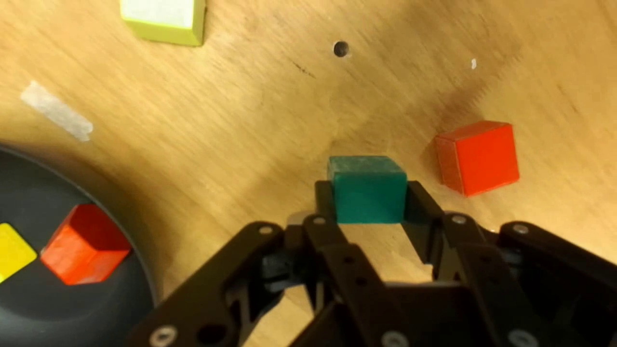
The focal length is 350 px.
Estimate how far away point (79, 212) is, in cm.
19.1
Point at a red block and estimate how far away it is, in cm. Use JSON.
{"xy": [484, 160], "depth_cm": 20.5}
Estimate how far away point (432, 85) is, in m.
0.227
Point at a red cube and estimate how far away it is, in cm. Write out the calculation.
Position in the image: (87, 246)
Opposite edges: (59, 226), (112, 272)
Size in pixels = √((112 - 59)² + (272 - 226)²) = 70 px
Physical size ≈ 3.9 cm
Distance = focal length × physical size / size in pixels = 350 × 3.9 / 70 = 19.5 cm
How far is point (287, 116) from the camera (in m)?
0.221
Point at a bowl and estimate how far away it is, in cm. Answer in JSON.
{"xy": [73, 313], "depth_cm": 22.8}
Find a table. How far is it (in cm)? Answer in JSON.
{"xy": [231, 121], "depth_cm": 21.7}
